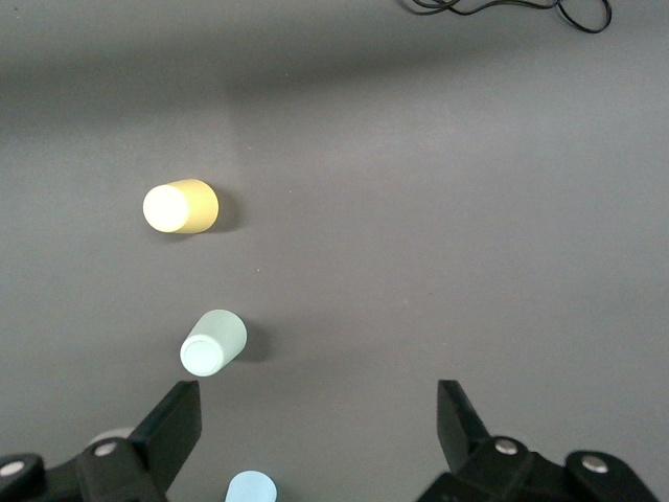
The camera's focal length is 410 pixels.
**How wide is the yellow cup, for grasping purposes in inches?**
2.5 inches

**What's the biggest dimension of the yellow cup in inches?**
3.9 inches

